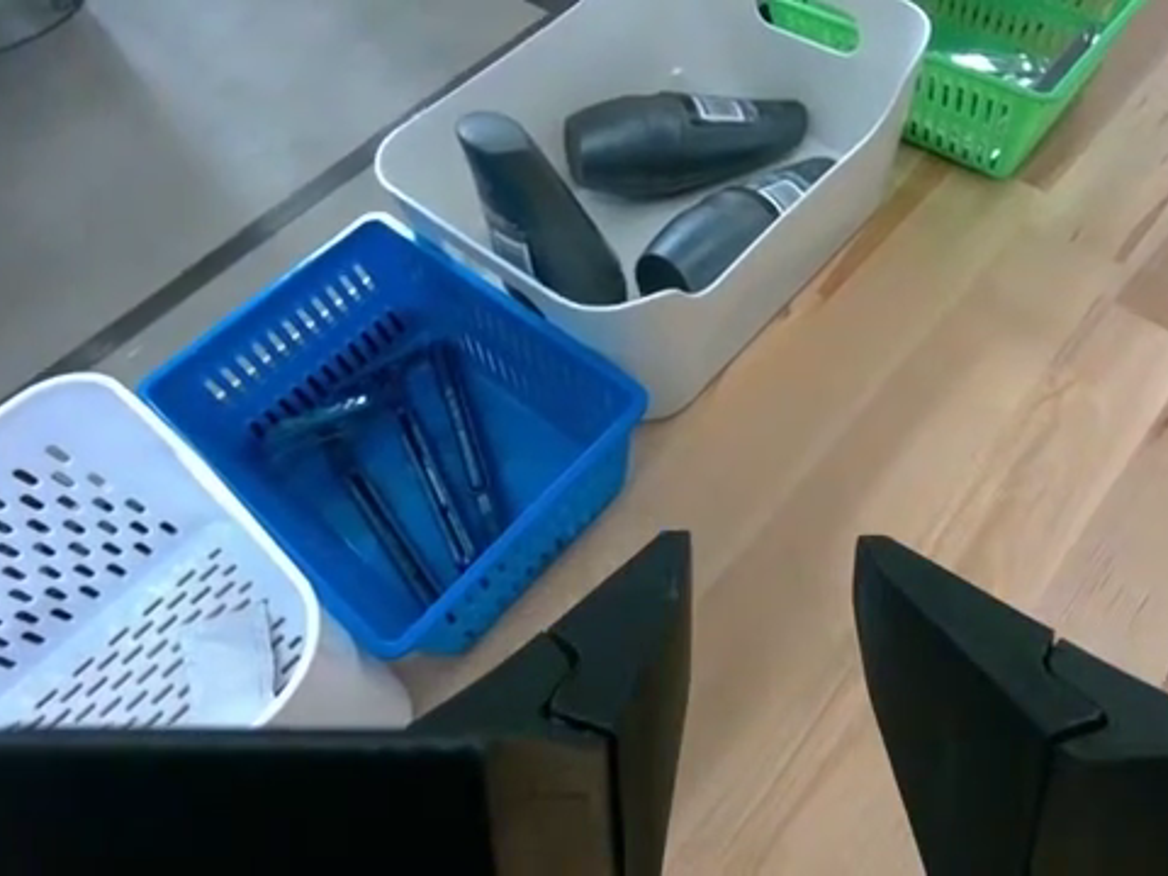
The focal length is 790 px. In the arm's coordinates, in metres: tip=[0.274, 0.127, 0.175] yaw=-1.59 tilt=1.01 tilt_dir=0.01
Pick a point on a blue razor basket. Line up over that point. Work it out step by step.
Blue razor basket: at (504, 388)
Going straight down, the gripper lands at: (760, 837)
Error right in the picture ≈ -0.099 m
Error up in the picture ≈ 0.166 m
Picture right, in the arm's axes = (cos(yaw), sin(yaw)) = (cos(-1.59), sin(-1.59)) = (-0.019, -1.000)
Picture up, in the arm's axes = (-sin(yaw), cos(yaw)) = (1.000, -0.019)
Move = error right × picture right + error up × picture up = -0.099 × (-0.019, -1.000) + 0.166 × (1.000, -0.019) = (0.168, 0.096) m
New position = tip + move = (0.274, 0.127) + (0.168, 0.096) = (0.442, 0.223) m
Length of the move = √(0.168² + 0.096²) = 0.193 m
Lined up before the move (within 0.02 m)? 0.193 ≥ 0.02, so no
